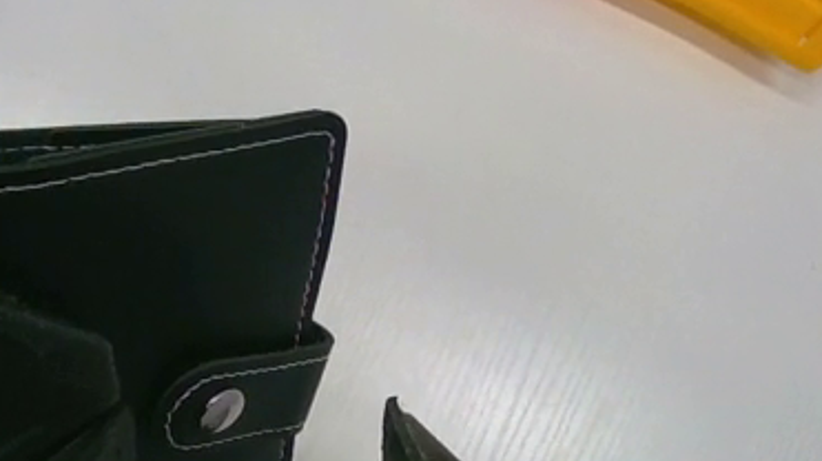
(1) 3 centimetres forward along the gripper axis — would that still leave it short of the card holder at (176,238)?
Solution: Nope.
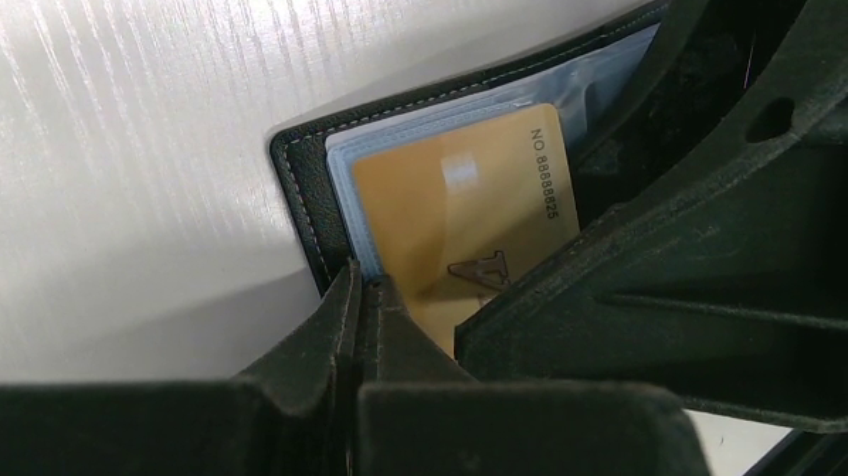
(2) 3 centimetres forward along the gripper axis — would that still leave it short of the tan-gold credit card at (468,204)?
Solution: Nope.
